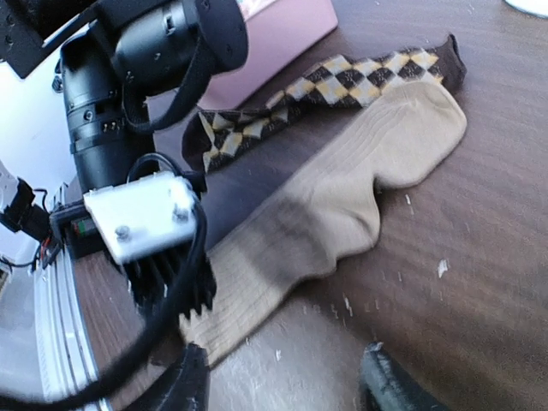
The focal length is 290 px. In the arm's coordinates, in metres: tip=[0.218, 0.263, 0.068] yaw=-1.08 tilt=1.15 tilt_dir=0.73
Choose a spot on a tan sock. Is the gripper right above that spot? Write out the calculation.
Tan sock: pixel (320, 218)
Spot straight below the gripper: (336, 370)
Error right in the image: about 0.000 m
Error up in the image: about 0.096 m
Image right, in the arm's axes = (cos(yaw), sin(yaw)) = (cos(-1.08), sin(-1.08)) = (0.471, -0.882)
Image up, in the arm's axes = (-sin(yaw), cos(yaw)) = (0.882, 0.471)
Move = error right * image right + error up * image up = 0.000 * (0.471, -0.882) + 0.096 * (0.882, 0.471) = (0.085, 0.045) m
Target = tip + move = (0.218, 0.263) + (0.085, 0.045) = (0.303, 0.308) m
Length of the move = sqrt(0.085^2 + 0.045^2) = 0.096 m
Lined up (within 0.02 m)? 0.096 >= 0.02, so no
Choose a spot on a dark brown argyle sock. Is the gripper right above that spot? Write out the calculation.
Dark brown argyle sock: pixel (343, 81)
Spot straight below the gripper: (336, 370)
Error right in the image: about 0.045 m
Error up in the image: about 0.221 m
Image right, in the arm's axes = (cos(yaw), sin(yaw)) = (cos(-1.08), sin(-1.08)) = (0.471, -0.882)
Image up, in the arm's axes = (-sin(yaw), cos(yaw)) = (0.882, 0.471)
Move = error right * image right + error up * image up = 0.045 * (0.471, -0.882) + 0.221 * (0.882, 0.471) = (0.216, 0.064) m
Target = tip + move = (0.218, 0.263) + (0.216, 0.064) = (0.434, 0.327) m
Length of the move = sqrt(0.216^2 + 0.064^2) = 0.225 m
Lined up (within 0.02 m)? 0.225 >= 0.02, so no
